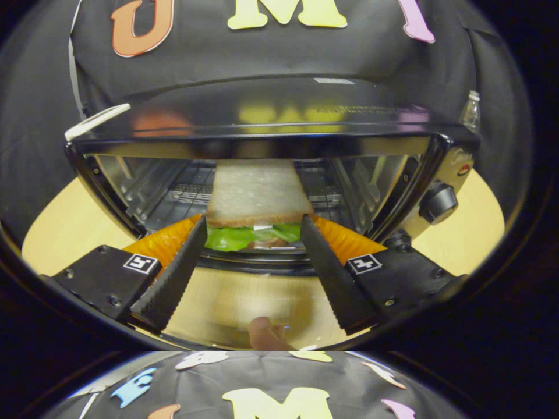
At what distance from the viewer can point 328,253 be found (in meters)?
0.10

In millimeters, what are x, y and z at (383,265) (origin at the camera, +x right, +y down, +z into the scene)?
(53, 30, 79)

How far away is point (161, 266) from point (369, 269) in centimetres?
10.1

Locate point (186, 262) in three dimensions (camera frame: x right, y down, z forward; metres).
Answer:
(-0.056, 0.037, 0.099)

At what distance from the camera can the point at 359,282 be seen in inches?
2.82

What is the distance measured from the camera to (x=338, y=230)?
121 mm

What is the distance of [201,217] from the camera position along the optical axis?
0.447ft

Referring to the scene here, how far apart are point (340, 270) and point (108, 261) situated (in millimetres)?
118

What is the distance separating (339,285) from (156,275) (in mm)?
88

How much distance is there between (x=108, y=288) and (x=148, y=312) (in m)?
0.02

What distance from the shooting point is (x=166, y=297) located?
0.07 meters

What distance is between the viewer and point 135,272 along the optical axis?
6.0 cm

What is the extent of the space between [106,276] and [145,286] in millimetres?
22

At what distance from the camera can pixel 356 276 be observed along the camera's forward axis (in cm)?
7.5

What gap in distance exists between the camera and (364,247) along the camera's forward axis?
10.0 centimetres

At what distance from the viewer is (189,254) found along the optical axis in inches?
4.13

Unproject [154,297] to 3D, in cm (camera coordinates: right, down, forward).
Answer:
(-5.3, 4.4, 5.9)

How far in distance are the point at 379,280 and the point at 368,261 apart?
0.049ft
